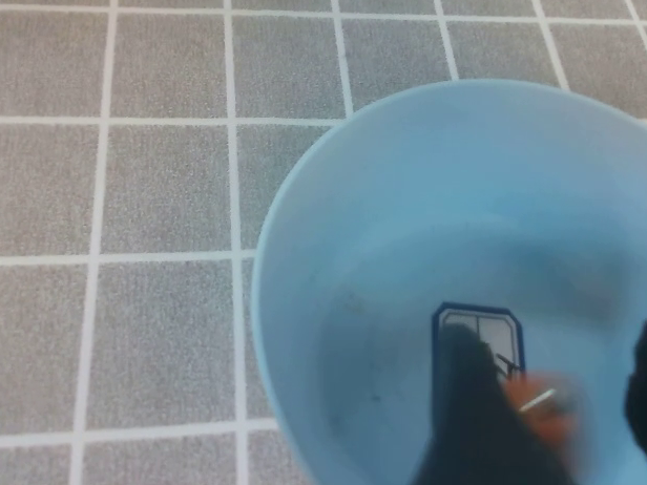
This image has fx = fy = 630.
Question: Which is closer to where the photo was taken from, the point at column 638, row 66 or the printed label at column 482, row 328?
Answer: The printed label at column 482, row 328 is in front.

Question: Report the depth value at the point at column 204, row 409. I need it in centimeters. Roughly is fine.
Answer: The point at column 204, row 409 sits about 16 cm away.

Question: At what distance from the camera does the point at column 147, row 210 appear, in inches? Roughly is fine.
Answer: It's roughly 7 in from the lens.

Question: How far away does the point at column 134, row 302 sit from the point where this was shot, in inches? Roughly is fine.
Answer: Looks like 7 in.

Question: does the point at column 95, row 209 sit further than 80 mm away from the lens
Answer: yes

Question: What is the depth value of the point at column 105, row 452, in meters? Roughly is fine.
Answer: The depth is 0.15 m.

